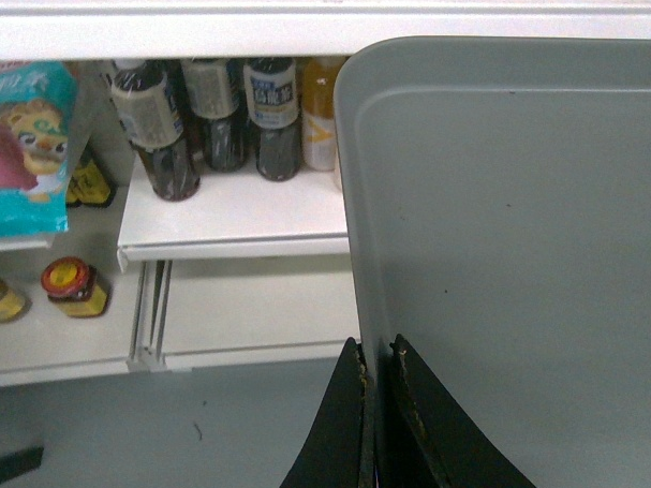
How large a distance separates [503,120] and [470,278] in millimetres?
63

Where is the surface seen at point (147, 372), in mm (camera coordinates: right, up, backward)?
(-366, -265, -888)

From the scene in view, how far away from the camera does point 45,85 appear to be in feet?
1.863

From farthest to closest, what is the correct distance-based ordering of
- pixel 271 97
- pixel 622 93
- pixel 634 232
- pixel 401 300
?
pixel 271 97
pixel 622 93
pixel 634 232
pixel 401 300

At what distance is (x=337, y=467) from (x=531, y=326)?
0.073 meters

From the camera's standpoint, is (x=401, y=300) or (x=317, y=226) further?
(x=317, y=226)

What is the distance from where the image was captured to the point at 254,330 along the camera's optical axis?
2.549ft

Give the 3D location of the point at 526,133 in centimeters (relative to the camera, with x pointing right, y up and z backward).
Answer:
(6.8, 3.8, -14.6)

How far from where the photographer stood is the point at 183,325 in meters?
0.776

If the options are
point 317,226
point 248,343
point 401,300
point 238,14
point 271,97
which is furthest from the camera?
point 248,343

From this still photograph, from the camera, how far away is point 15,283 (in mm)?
801

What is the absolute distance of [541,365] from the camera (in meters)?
0.106

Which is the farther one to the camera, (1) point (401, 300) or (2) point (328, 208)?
(2) point (328, 208)

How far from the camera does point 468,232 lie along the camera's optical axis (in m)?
0.124

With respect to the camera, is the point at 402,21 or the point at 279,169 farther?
the point at 279,169

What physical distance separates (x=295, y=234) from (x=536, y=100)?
0.434 meters

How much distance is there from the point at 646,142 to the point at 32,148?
0.591m

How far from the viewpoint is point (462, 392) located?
0.104 metres

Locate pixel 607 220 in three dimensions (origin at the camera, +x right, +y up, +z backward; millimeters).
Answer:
(89, 7, -134)

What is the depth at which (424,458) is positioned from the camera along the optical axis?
71 millimetres

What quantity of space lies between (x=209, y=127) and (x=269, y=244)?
0.168m

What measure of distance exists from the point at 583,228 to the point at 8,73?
0.700 meters

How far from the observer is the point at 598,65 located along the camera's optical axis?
158mm
